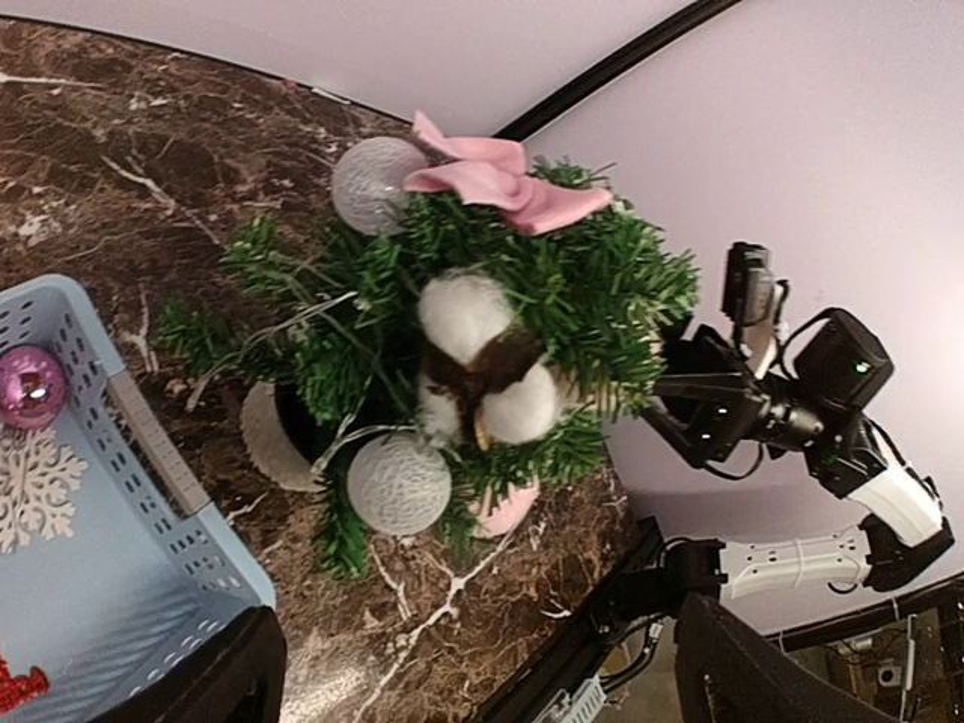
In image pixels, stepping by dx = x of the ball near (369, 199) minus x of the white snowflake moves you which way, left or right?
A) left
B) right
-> B
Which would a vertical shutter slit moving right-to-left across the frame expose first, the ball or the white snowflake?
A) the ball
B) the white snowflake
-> A
